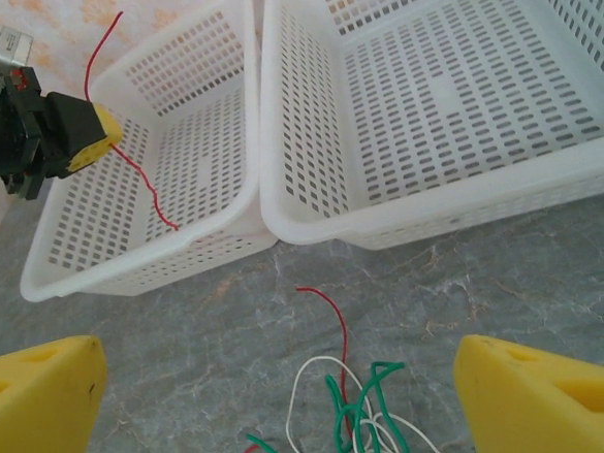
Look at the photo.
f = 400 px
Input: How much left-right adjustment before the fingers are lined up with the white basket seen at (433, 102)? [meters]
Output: My estimate is 0.140 meters to the right.
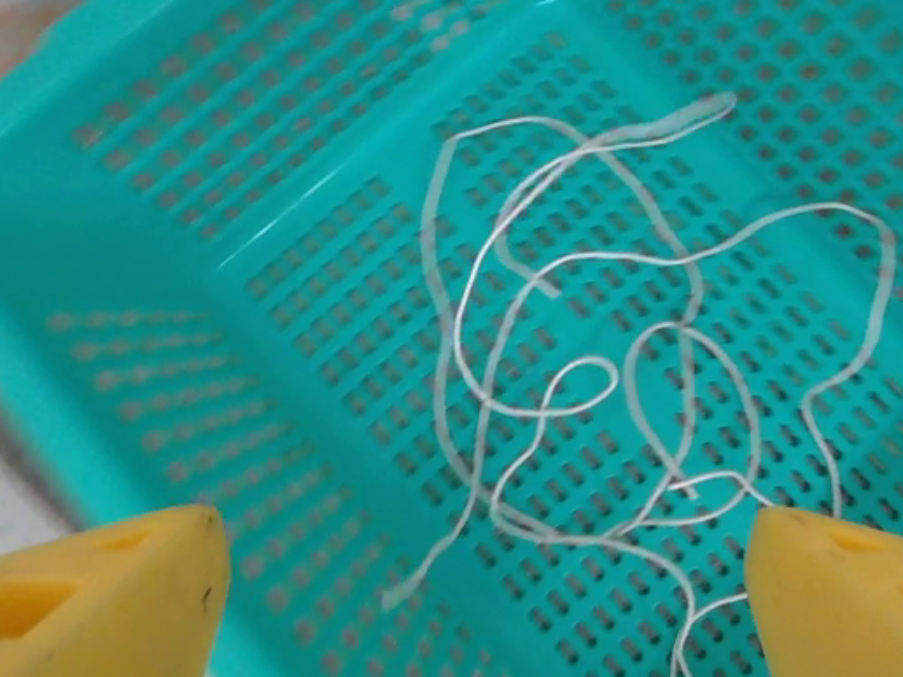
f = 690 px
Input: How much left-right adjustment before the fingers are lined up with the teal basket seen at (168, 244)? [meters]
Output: My estimate is 0.112 meters to the left.
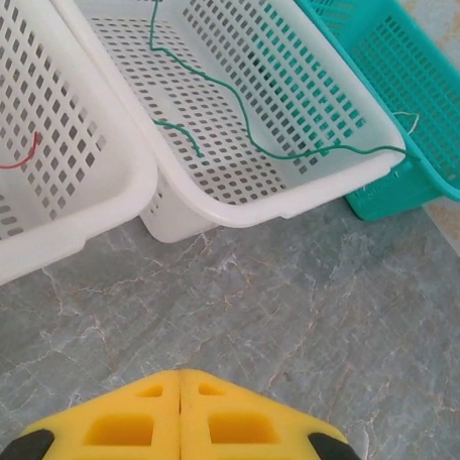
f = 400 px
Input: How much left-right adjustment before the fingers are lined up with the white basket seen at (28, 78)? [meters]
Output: My estimate is 0.097 meters to the left.
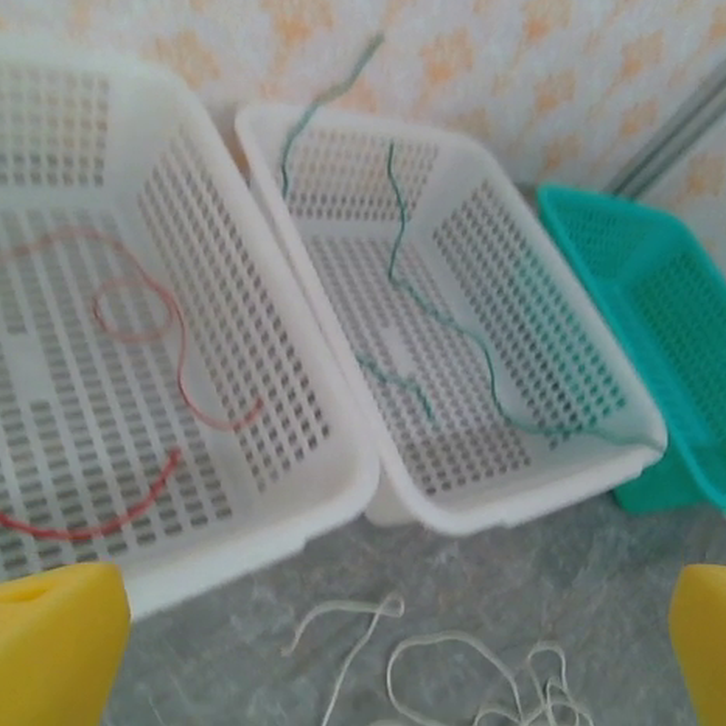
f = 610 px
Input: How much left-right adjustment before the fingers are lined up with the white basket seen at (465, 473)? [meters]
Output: My estimate is 0.053 meters to the right.
